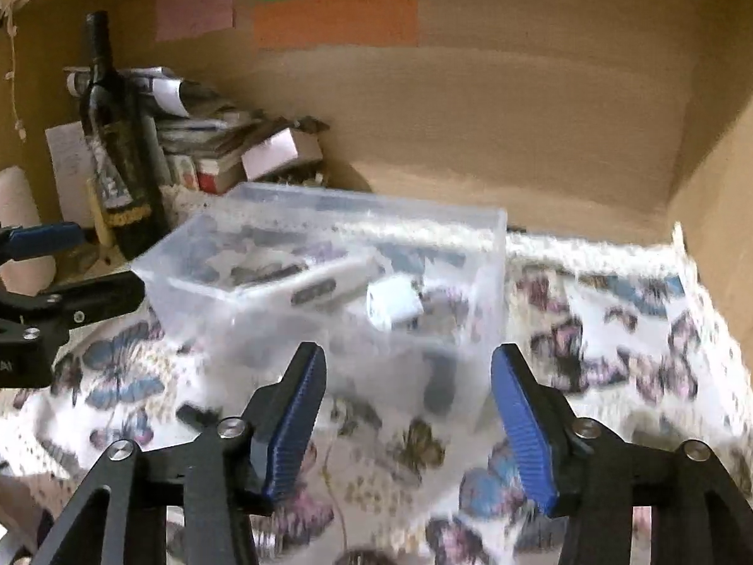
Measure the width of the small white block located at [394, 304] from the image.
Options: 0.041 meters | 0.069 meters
0.041 meters

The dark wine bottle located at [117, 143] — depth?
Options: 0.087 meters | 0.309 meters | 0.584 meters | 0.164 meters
0.309 meters

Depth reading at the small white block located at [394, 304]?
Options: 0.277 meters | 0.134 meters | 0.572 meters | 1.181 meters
0.277 meters

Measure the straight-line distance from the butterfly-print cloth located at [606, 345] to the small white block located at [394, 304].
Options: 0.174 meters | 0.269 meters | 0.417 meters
0.174 meters

